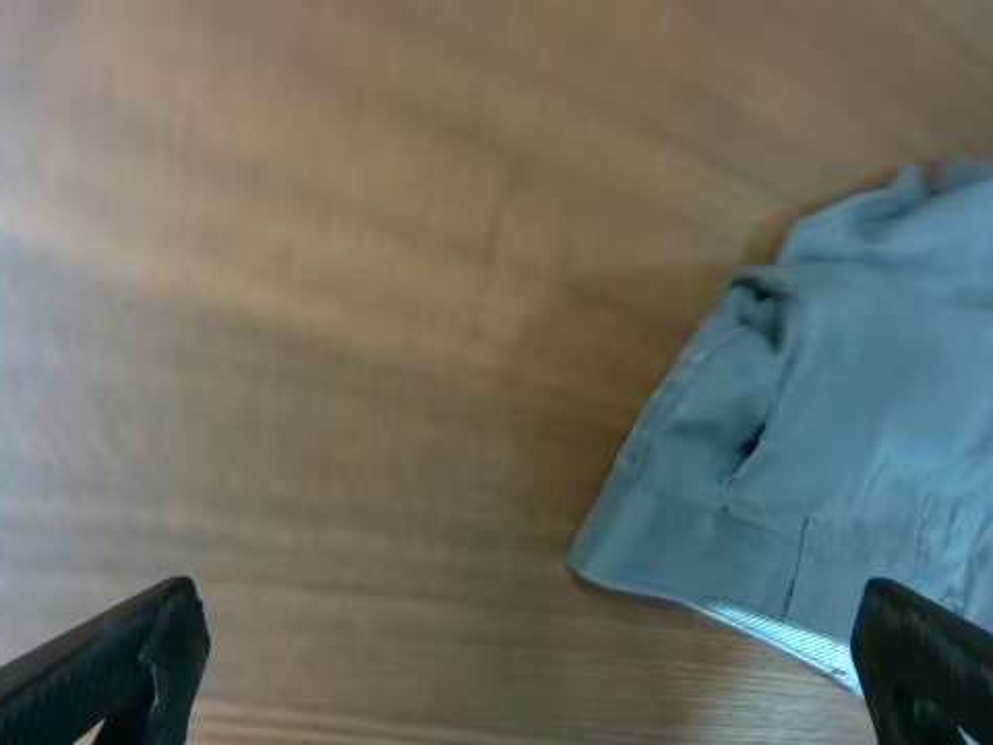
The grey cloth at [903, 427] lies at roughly 341 millimeters from the camera.
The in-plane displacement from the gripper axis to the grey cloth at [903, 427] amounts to 188 millimeters to the right and 102 millimeters down.
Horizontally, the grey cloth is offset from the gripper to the right.
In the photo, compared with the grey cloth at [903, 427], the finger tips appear lower.
